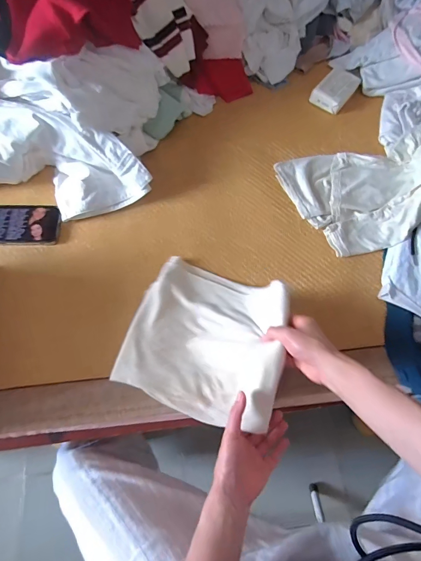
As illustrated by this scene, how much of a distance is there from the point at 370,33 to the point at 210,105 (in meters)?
0.422

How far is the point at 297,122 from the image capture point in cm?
70.4

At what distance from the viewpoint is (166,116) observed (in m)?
0.653

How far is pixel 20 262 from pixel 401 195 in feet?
2.225

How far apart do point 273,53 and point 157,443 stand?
1.069m

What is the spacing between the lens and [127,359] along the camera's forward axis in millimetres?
490

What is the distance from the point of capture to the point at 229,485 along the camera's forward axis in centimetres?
39.8

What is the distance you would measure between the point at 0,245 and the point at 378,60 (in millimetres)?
815

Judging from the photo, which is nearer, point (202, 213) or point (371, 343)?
point (371, 343)

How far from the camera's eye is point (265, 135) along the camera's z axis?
0.695 meters

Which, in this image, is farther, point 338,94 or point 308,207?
point 338,94

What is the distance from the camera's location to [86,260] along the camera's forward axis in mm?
575

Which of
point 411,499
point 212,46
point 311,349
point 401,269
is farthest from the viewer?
point 212,46

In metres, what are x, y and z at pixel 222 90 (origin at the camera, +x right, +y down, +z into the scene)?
(0.024, -0.397, 0.708)

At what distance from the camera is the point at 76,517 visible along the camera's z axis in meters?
0.443

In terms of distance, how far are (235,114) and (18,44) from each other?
39.4cm

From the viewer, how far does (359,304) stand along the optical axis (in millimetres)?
566

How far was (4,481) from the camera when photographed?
2.952 ft

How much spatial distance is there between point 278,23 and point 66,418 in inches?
32.96

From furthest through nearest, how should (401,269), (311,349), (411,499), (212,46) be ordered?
(212,46) > (401,269) > (411,499) > (311,349)

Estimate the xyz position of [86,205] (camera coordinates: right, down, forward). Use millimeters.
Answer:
(-211, -128, 582)

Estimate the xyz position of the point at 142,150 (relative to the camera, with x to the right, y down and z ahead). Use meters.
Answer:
(-0.125, -0.240, 0.625)
